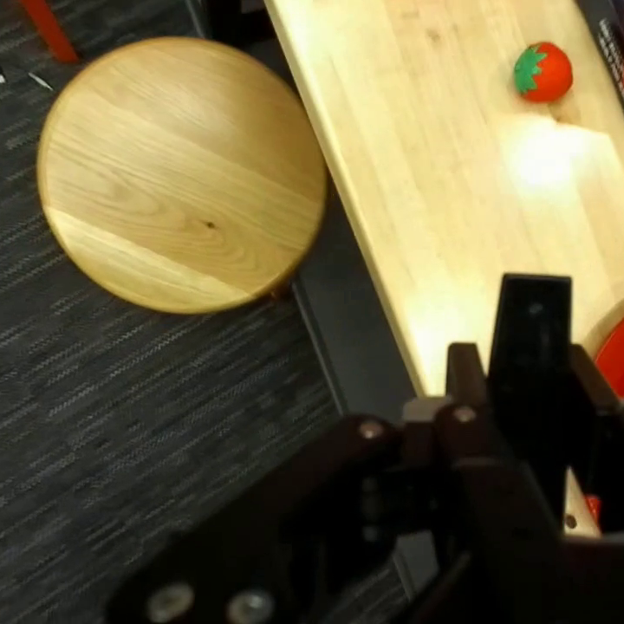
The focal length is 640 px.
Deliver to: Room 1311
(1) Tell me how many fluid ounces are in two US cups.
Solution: 16 fluid ounces
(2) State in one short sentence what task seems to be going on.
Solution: A gripper seems to be handling objects on a table.
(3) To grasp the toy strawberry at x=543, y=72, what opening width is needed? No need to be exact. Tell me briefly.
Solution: 5 cm, roughly.
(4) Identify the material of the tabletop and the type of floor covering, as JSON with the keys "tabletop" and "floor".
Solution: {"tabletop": "wood", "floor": "carpet"}
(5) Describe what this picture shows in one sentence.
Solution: A dark gripper reaches over a light wooden table holding a small red object with a green leafy top, next to a round wooden stool on a dark carpet.
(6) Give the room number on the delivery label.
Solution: Room 1311
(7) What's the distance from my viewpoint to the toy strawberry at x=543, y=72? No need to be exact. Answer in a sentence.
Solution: The camera is 49 cm from the toy strawberry at x=543, y=72.
